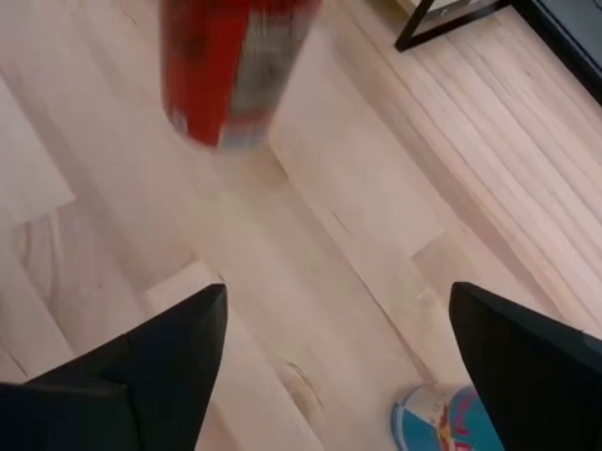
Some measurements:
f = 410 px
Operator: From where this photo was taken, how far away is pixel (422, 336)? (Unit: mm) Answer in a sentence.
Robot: Seen from the camera, pixel (422, 336) lies at a depth of 304 mm.
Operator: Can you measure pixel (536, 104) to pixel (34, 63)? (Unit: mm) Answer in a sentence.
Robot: Pixel (536, 104) and pixel (34, 63) sit about 474 mm from each other.
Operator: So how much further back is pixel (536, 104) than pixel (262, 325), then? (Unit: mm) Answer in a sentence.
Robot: The distance from the camera to pixel (536, 104) exceeds that to pixel (262, 325) by 162 mm.
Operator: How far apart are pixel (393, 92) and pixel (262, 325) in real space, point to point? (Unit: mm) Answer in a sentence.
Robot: Measured in 3D, the distance from pixel (393, 92) to pixel (262, 325) is 252 mm.
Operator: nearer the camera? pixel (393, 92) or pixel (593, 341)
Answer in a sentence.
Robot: Depth-wise, of pixel (393, 92) and pixel (593, 341), the nearer is pixel (593, 341).
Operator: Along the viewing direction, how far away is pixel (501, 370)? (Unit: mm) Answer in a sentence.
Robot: Along the camera's viewing axis, pixel (501, 370) is 83 mm out.
